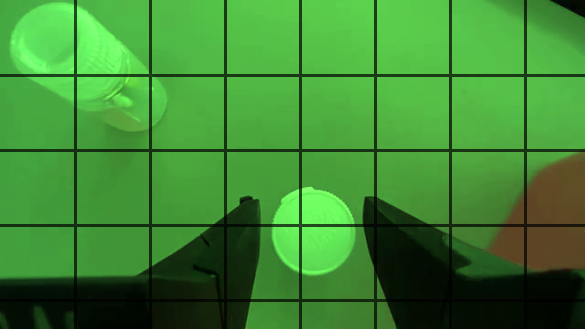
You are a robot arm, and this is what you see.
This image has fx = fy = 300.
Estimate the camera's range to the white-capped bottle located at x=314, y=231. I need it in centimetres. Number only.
9.5
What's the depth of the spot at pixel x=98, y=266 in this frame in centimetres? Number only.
15.3
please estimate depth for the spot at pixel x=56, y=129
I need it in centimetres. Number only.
16.8
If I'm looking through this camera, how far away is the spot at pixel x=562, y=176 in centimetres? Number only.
13.2
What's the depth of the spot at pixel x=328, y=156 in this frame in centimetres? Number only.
16.6
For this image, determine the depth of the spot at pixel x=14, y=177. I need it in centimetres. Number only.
16.3
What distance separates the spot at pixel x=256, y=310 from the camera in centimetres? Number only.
14.9
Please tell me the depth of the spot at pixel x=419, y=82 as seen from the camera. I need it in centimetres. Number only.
17.4
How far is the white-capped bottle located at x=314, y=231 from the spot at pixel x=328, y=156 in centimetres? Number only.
7.6
